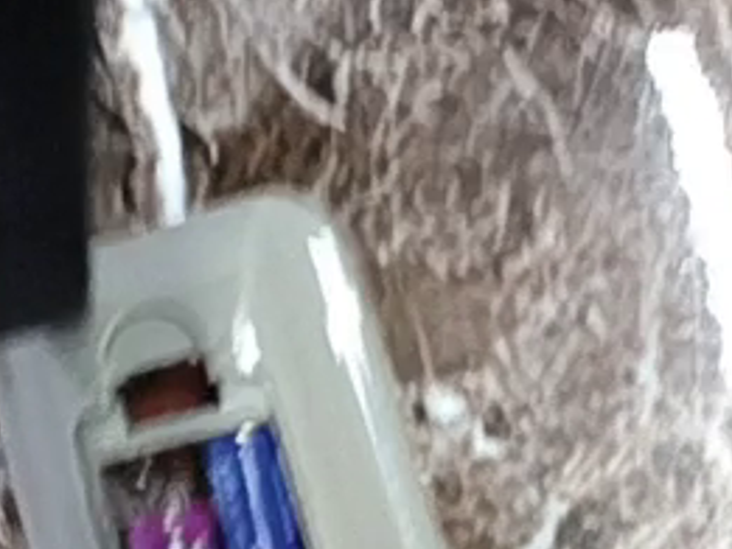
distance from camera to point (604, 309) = 12.6 centimeters.
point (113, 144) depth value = 13.9 centimeters.
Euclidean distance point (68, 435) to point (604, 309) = 7.0 centimeters.
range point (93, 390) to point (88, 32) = 6.2 centimeters.
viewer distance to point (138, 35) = 14.2 centimeters.
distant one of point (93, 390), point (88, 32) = Point (93, 390).
